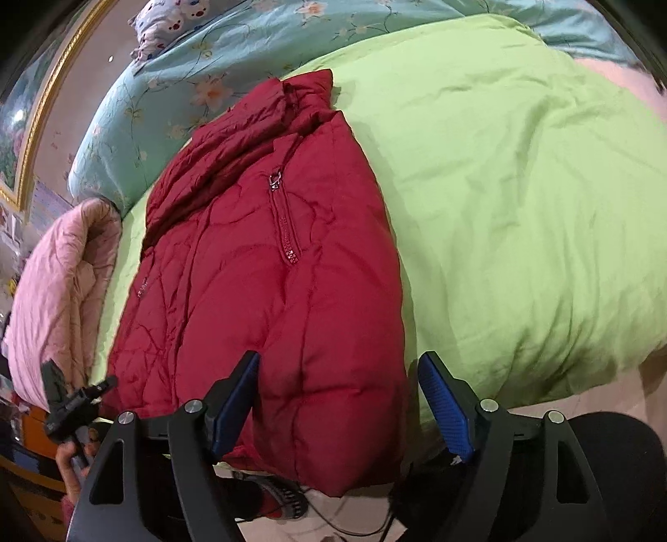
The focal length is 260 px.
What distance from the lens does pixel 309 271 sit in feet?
0.417

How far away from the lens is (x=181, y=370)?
18.1 cm

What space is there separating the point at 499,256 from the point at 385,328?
0.072 m

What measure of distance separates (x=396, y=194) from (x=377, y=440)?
0.544 feet

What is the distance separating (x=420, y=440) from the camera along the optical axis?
11.0 cm

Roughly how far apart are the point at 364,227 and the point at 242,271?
9.6 cm

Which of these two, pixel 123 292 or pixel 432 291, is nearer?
pixel 432 291

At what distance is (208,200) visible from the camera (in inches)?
13.69

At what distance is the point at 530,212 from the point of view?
11.3cm

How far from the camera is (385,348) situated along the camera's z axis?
9.3 centimetres

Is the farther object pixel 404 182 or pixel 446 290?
pixel 404 182

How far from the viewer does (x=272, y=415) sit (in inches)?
3.77

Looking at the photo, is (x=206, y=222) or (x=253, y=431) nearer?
(x=253, y=431)

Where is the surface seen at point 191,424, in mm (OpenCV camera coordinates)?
(-44, 42, 60)

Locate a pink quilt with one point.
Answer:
(58, 292)

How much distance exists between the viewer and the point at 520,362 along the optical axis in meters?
0.092

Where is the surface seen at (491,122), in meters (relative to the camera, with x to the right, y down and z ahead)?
(0.141, -0.150, 0.169)

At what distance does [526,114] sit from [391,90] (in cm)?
20.4
